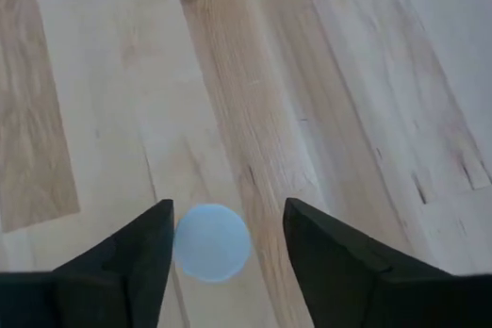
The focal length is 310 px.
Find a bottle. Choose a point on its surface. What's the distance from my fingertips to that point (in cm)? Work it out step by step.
Where the fingertips would meet: pixel (231, 212), depth ≈ 10.9 cm
Bottle: pixel (212, 242), depth ≈ 10.6 cm
Forward = object depth − fingertip depth = 10.6 − 10.9 = -0.3 cm
Right of the fingertips ≈ -0.7 cm
Down from the fingertips ≈ 1.0 cm
Straight-line distance = √(forward² + right² + down²) = √((-0.3)² + (-0.7)² + 1.0²) = 1.3 cm
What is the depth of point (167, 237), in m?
0.091
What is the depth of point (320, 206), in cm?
16.3
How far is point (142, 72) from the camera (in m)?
0.182
